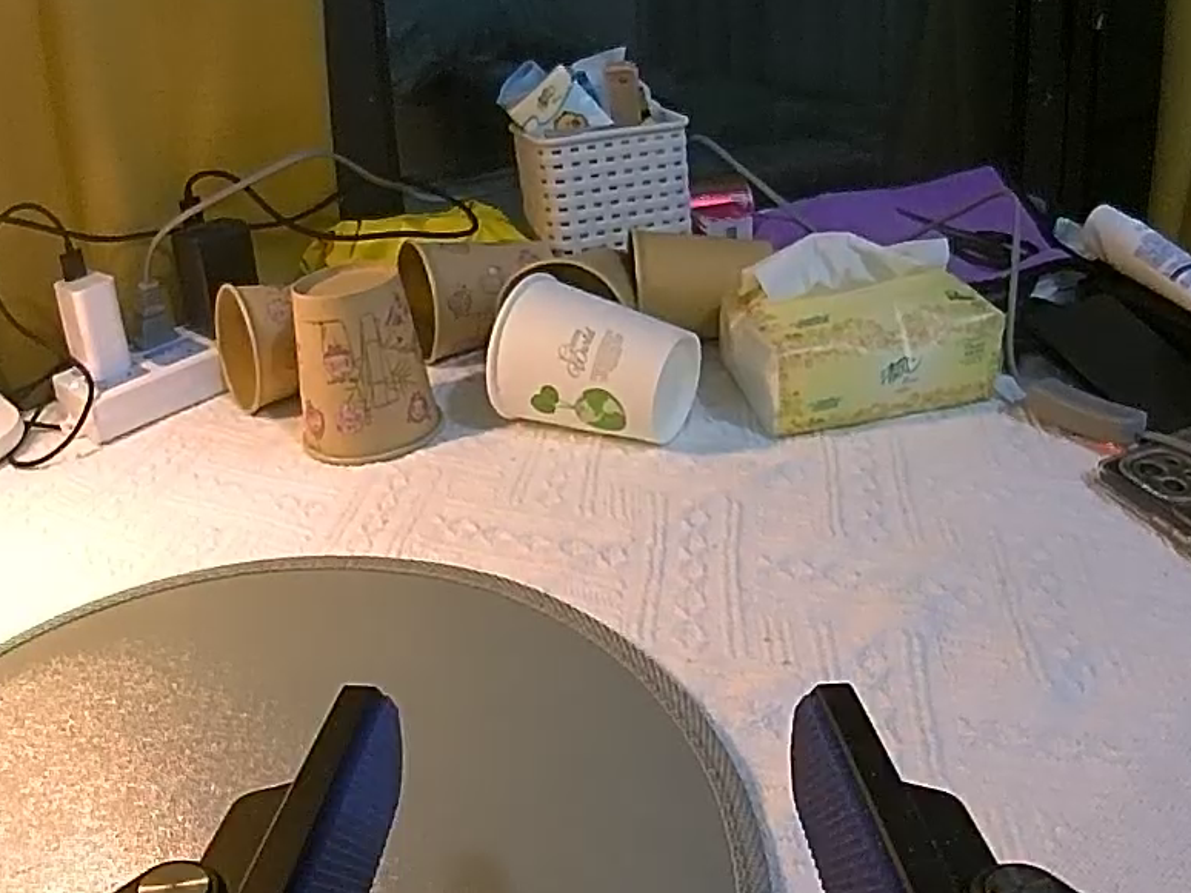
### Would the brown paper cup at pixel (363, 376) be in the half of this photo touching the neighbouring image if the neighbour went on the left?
yes

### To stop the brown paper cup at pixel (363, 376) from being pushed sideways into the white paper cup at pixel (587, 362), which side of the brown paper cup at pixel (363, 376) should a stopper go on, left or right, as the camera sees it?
right

